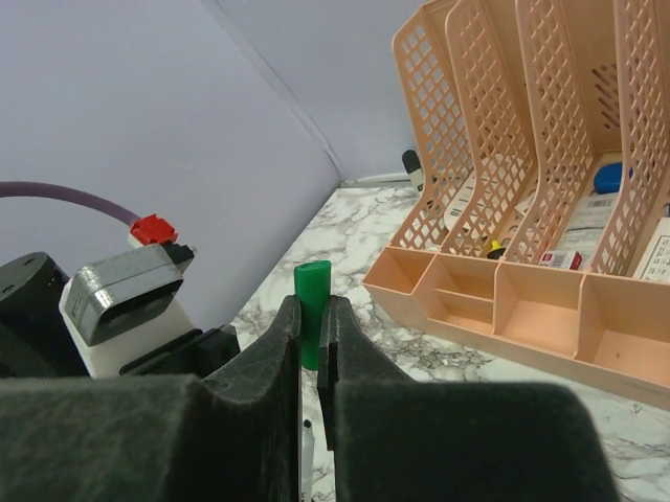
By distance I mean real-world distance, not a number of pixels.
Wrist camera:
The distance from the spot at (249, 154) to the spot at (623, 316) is 26.8 in.
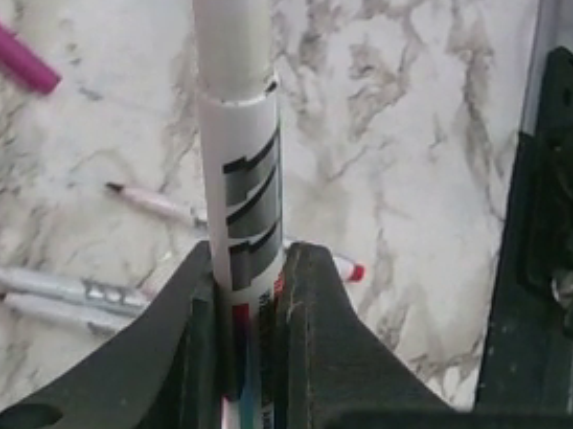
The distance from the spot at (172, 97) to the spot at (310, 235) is 3.8 in.
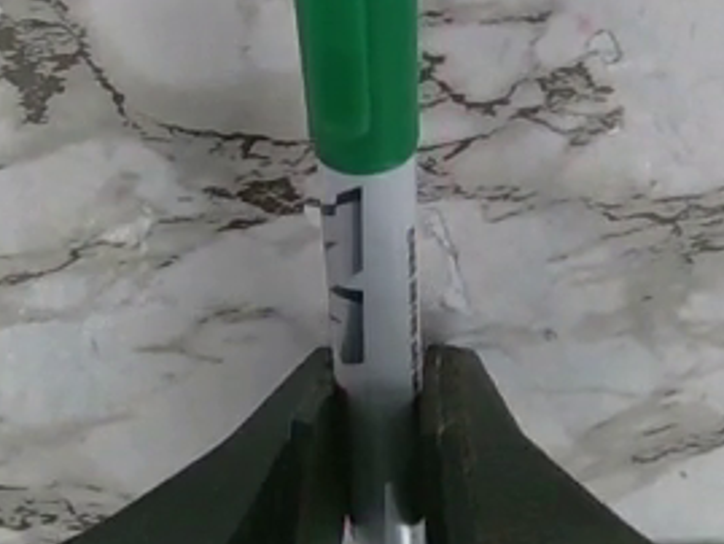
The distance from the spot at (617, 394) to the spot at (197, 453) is 2.5 in.
